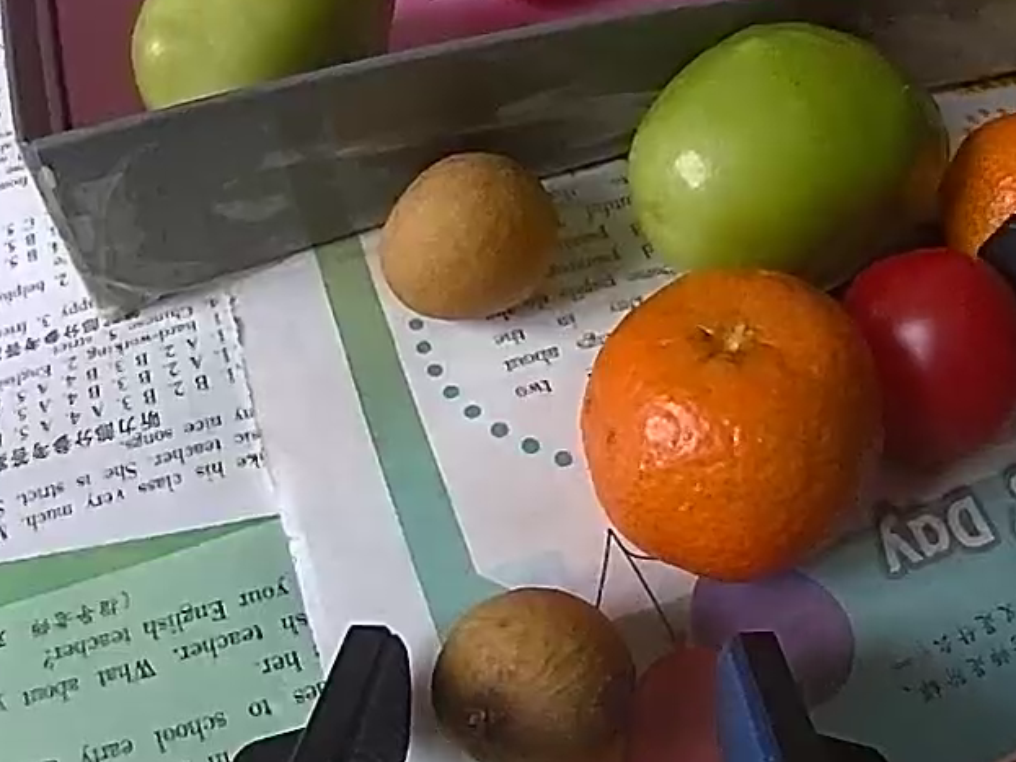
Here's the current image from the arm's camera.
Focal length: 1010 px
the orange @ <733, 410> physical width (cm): 3.7
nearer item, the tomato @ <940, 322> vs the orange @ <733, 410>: orange
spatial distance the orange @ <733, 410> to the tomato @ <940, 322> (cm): 4.4
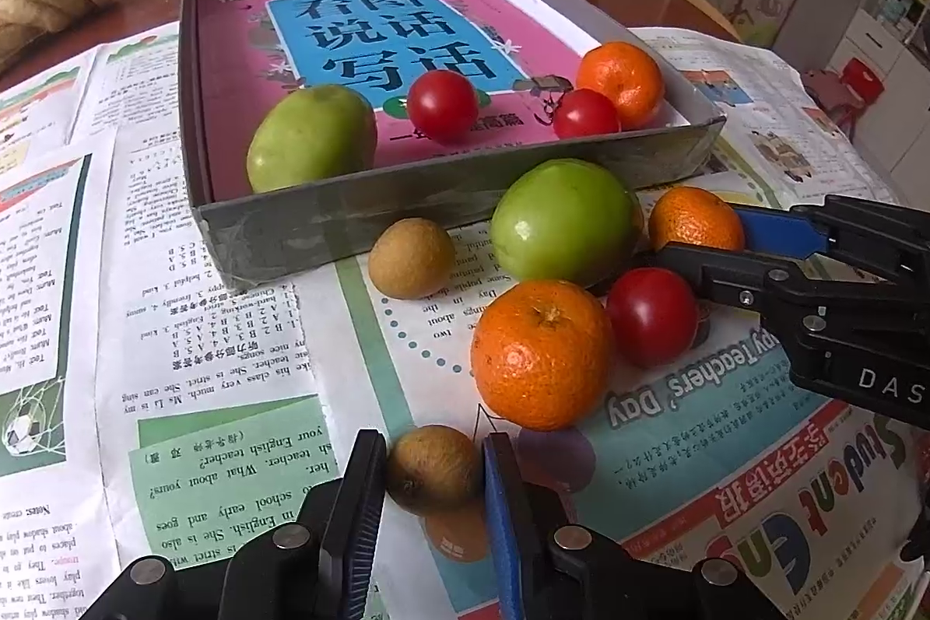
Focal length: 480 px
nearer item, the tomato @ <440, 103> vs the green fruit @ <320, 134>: green fruit
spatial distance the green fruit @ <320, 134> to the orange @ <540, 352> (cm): 8.6
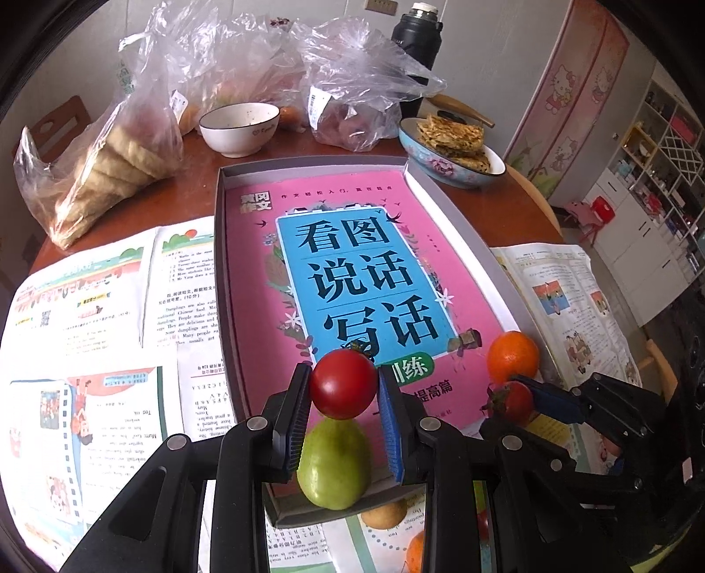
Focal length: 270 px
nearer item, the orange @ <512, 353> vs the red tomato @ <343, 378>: red tomato
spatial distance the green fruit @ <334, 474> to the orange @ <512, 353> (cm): 13.9
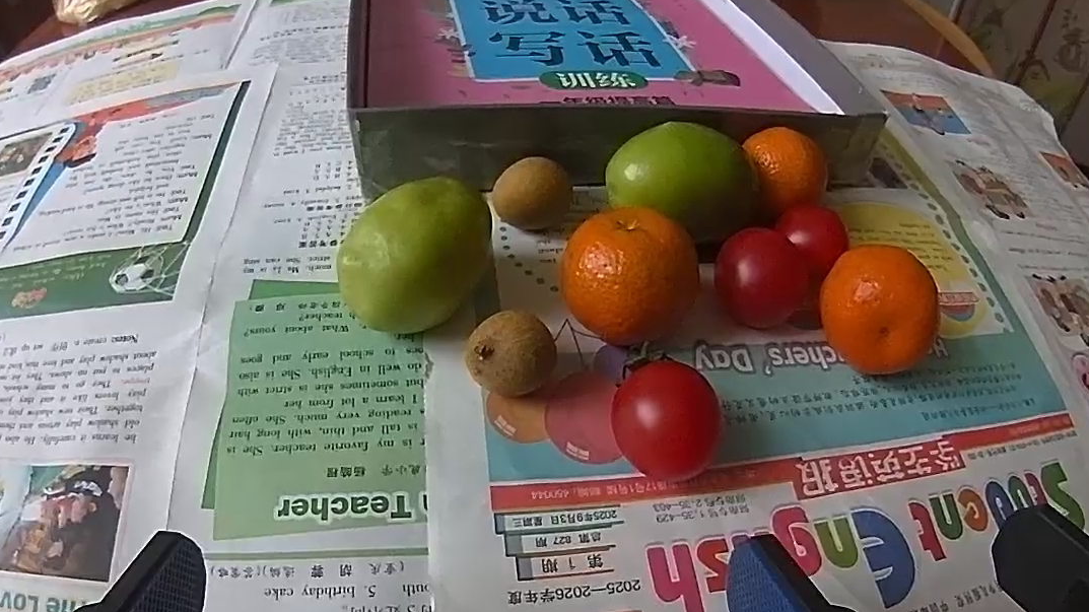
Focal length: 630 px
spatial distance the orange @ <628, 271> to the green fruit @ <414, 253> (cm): 5.8
